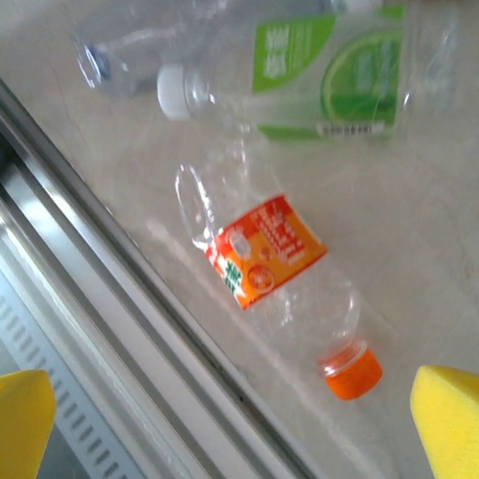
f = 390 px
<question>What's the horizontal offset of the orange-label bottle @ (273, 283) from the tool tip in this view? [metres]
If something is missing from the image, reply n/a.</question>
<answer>0.023 m to the right</answer>
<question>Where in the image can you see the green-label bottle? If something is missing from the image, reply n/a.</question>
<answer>(329, 71)</answer>
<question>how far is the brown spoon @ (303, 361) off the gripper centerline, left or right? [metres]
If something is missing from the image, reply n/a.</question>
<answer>n/a</answer>
